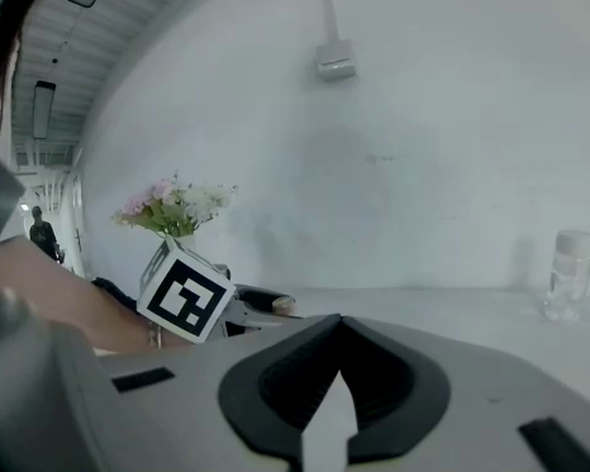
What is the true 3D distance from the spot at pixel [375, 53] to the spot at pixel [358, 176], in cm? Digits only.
33.4
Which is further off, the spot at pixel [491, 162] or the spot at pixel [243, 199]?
spot at pixel [243, 199]
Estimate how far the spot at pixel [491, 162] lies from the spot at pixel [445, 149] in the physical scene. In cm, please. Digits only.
12.2
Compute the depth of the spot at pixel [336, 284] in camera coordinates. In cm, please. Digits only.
49.4
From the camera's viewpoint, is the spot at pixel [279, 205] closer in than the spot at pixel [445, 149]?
no
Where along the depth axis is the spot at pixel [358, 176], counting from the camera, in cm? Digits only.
41.5
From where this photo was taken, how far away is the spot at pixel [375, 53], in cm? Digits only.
32.7
